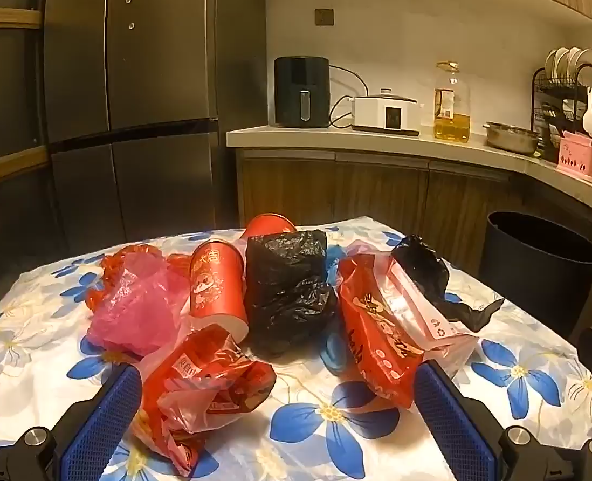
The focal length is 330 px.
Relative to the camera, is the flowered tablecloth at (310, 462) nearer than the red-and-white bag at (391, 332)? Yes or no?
yes
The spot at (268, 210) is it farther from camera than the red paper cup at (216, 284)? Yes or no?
yes
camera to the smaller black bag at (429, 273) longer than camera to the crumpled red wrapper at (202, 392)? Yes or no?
yes
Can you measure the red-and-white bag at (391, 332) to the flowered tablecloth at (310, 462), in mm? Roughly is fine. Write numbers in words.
one hundred nineteen millimetres
